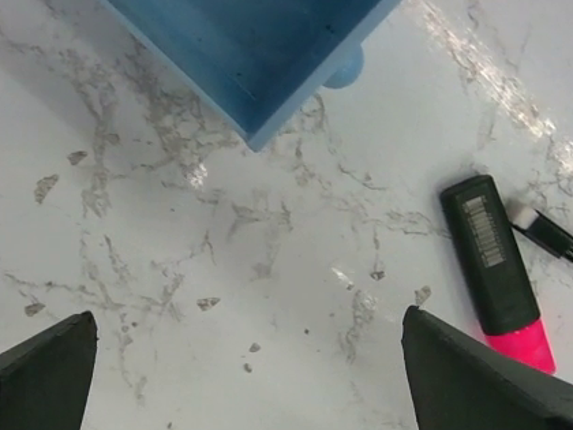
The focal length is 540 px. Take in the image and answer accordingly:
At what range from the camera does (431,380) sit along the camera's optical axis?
12.4 centimetres

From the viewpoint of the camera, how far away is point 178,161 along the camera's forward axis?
0.24 meters

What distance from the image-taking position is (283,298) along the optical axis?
25.9cm

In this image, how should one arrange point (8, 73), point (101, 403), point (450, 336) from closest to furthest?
point (450, 336) → point (8, 73) → point (101, 403)

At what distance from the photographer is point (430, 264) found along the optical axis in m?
0.26

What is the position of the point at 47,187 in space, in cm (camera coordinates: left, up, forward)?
(10.9, 1.2, 23.7)

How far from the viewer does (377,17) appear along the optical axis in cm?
15.2

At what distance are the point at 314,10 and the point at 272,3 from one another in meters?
0.02

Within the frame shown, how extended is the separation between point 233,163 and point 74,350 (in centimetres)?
13.0

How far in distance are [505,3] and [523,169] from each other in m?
0.07

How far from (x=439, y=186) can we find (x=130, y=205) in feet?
0.46

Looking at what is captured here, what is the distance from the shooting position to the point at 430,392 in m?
0.13

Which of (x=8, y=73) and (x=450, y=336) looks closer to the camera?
(x=450, y=336)

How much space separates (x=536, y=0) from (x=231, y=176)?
14.5 cm

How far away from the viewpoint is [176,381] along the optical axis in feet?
0.88

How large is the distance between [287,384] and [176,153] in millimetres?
129

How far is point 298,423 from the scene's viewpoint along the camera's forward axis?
278 millimetres

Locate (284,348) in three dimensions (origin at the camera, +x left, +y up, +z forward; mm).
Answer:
(1, -67, 266)

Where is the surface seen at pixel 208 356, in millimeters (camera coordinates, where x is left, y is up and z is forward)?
(40, -72, 264)

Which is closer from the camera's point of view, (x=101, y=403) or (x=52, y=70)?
(x=52, y=70)

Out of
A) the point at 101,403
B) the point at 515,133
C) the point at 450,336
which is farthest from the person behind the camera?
the point at 101,403

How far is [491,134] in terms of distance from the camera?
244 mm

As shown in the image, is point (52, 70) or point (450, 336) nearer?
point (450, 336)
